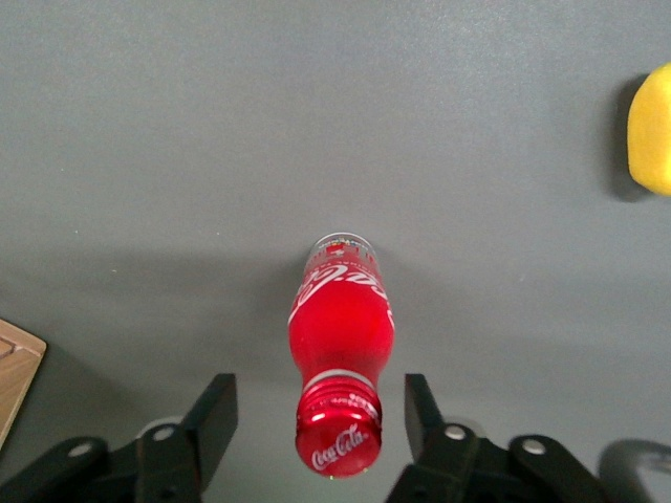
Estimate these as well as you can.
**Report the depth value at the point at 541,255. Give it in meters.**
Approximately 0.302m

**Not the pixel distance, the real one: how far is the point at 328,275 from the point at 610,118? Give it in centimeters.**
Approximately 22.8cm

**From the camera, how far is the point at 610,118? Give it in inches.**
Approximately 10.9in

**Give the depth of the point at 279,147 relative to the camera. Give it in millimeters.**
Approximately 282mm

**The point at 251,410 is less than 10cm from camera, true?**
No

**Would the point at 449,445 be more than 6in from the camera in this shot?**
No

